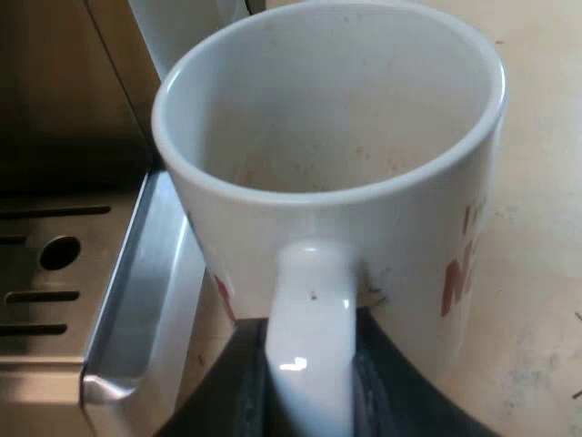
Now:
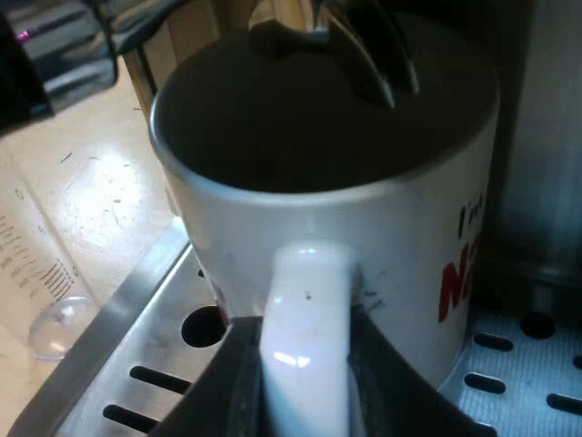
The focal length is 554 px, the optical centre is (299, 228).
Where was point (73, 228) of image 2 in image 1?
out of view
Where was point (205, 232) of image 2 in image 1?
moved
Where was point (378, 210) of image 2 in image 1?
moved
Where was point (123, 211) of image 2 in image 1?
out of view
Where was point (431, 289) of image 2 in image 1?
moved
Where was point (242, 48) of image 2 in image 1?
out of view
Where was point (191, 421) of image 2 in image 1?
on the gripper
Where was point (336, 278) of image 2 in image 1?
moved
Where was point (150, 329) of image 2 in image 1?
out of view
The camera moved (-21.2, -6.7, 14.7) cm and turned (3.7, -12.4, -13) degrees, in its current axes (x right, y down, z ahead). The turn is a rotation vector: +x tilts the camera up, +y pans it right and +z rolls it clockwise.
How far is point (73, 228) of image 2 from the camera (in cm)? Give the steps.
Same point in image 1: out of view, so can't triangulate
Depth ≈ 34.6 cm
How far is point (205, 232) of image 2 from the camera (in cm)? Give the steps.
Same point in image 1: it moved, so can't triangulate
Depth ≈ 12.7 cm
